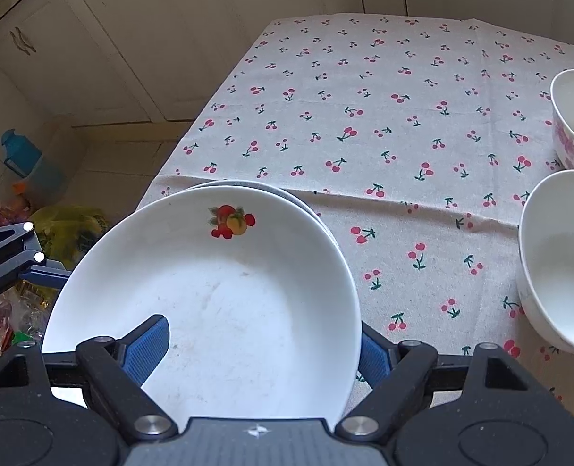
camera depth of the spot at pixel (26, 150): 119.1 centimeters
depth of the spot at pixel (513, 376): 7.1 centimeters
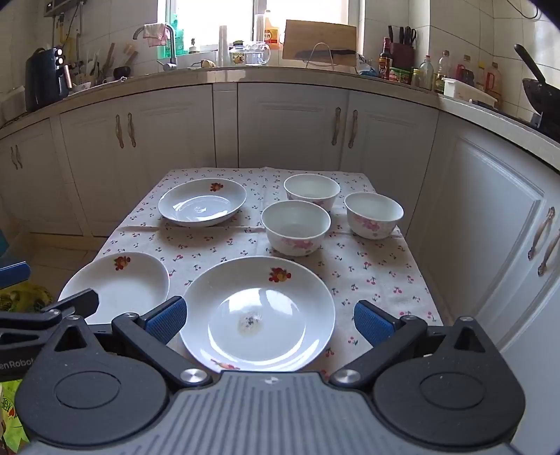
camera depth of the spot at pixel (212, 212): 51.7 centimeters
depth of the spot at pixel (289, 86): 76.8 centimeters
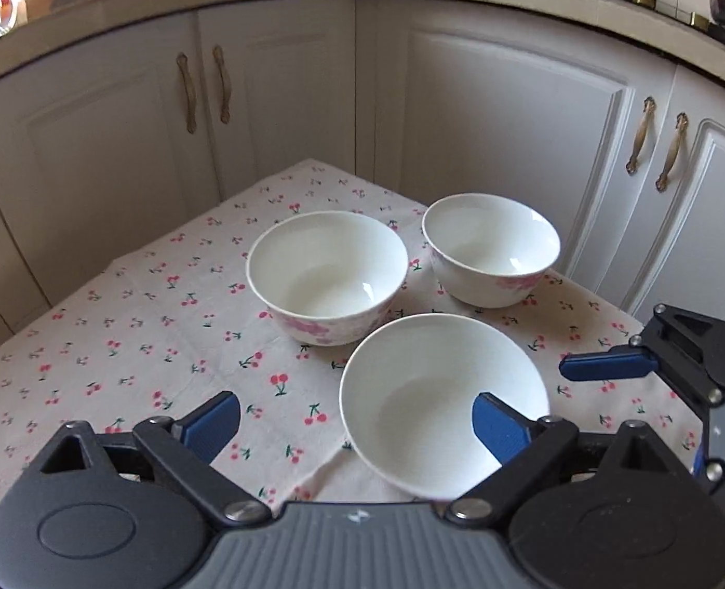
camera depth of the spot at pixel (198, 492): 6.2 centimeters
depth of the spot at pixel (31, 294): 45.0 centimeters
